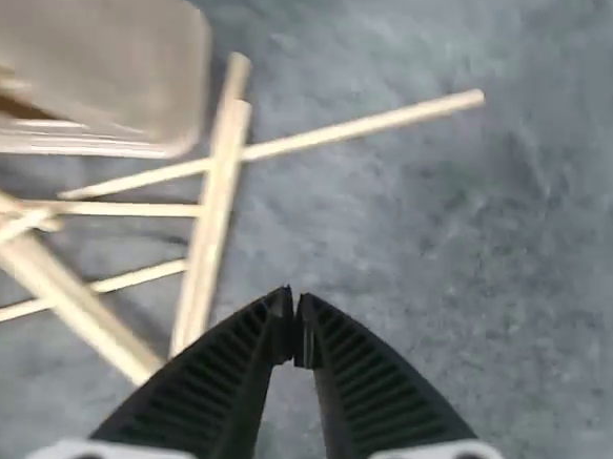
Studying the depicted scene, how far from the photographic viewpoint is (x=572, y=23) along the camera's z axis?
21.4 centimetres

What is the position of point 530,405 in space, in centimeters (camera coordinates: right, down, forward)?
(10.3, 8.1, 21.4)

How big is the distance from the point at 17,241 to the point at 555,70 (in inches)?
10.01

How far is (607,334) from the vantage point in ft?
0.70

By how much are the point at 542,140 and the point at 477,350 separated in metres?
0.10

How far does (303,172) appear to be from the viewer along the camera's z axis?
8.61 inches

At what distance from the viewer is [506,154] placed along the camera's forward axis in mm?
214

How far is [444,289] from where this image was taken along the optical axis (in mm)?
215

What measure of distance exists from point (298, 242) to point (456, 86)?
0.335ft

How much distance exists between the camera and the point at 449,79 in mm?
215

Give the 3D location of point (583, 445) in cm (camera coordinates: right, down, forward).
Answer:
(12.8, 10.0, 21.4)

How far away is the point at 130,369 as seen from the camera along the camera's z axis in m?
0.21

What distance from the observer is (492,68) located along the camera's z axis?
0.21m

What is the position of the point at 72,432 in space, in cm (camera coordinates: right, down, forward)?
(-10.7, 9.3, 22.3)

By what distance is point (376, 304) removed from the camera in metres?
0.22

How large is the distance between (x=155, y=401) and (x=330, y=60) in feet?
0.57

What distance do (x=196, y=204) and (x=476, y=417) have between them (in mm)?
162

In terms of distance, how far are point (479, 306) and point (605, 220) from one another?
70 mm
